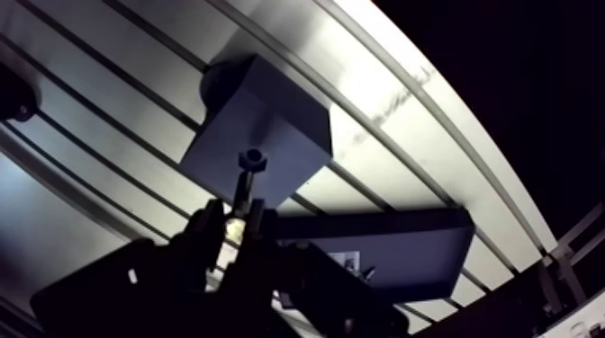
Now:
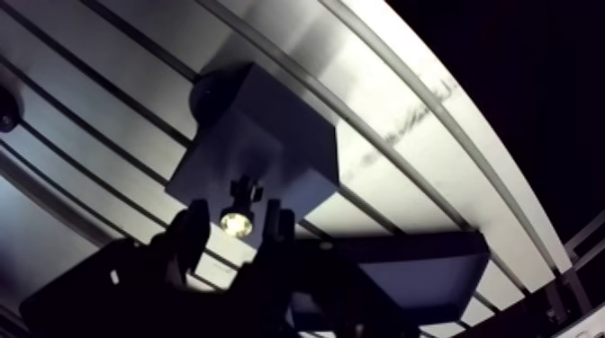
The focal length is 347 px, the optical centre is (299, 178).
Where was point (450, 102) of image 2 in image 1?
[429, 86]
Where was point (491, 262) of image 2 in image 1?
[476, 237]
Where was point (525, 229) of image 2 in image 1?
[508, 207]
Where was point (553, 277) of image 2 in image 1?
[540, 257]
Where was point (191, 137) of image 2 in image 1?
[200, 122]
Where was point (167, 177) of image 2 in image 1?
[178, 160]
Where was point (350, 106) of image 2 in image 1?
[341, 91]
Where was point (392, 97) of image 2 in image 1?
[378, 83]
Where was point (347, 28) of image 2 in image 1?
[337, 22]
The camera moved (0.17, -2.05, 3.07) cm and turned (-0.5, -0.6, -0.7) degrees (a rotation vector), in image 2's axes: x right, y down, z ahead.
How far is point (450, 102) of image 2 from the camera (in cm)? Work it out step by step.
In image 1: (429, 86)
Lens distortion: too large to triangulate
Depth by eye ~ 22.6 cm
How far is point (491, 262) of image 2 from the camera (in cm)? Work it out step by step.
In image 1: (476, 237)
Lens distortion: too large to triangulate
Depth by eye ~ 32.9 cm
